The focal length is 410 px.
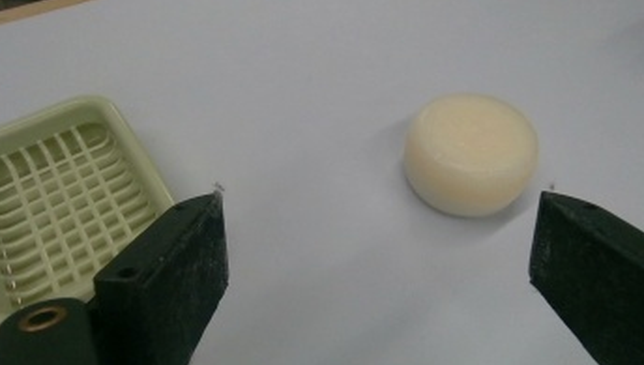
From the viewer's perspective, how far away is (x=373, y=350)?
0.554 feet

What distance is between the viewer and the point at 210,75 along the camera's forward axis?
288 mm

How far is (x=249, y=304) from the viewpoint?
0.603 ft

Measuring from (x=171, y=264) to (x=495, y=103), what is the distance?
0.623 ft

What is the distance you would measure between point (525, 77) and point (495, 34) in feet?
0.174

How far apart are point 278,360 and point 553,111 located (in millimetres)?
225

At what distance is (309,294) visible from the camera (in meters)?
0.185

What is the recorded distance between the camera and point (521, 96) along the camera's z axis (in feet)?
0.876

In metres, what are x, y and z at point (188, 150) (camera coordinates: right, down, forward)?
(-0.079, -0.019, 0.244)

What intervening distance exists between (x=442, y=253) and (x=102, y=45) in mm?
289

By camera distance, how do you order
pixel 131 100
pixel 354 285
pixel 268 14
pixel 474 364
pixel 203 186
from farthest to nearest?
pixel 268 14 → pixel 131 100 → pixel 203 186 → pixel 354 285 → pixel 474 364

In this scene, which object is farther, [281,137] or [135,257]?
[281,137]

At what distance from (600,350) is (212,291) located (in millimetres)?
81

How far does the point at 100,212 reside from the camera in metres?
0.202

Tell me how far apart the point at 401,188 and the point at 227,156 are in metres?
0.102

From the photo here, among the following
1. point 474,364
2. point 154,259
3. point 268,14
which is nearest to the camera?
point 154,259

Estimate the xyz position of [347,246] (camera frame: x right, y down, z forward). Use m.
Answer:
(0.013, 0.032, 0.200)

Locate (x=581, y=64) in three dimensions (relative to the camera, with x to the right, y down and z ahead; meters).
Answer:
(0.187, -0.085, 0.287)

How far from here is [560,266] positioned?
0.086m

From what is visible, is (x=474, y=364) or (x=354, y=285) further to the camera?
(x=354, y=285)

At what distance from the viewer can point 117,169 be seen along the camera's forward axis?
21.6 cm

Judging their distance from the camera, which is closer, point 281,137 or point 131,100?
point 281,137

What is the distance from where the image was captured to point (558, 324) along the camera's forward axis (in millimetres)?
172
